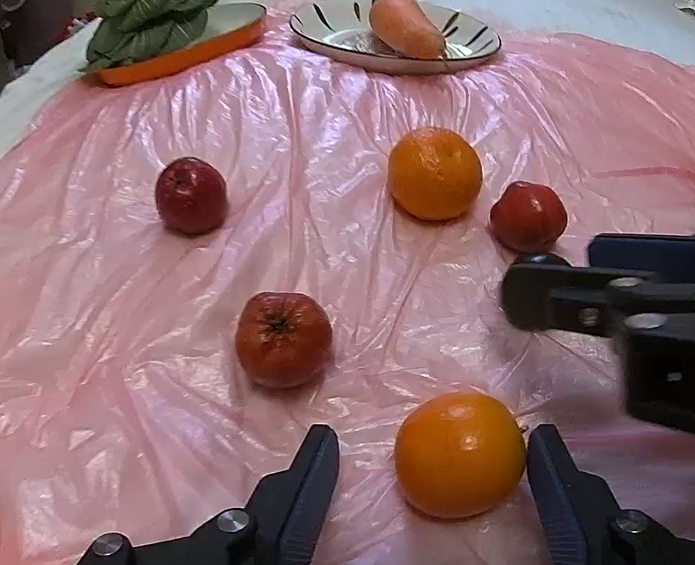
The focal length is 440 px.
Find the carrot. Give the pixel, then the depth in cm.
[405, 26], 29.6 centimeters
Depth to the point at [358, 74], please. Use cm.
28.7 centimeters
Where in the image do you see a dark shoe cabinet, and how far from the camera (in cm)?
not in the image
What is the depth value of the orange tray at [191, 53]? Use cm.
30.4 centimeters
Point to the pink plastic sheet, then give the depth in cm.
[297, 138], 22.3 centimeters
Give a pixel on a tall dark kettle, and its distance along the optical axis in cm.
not in the image
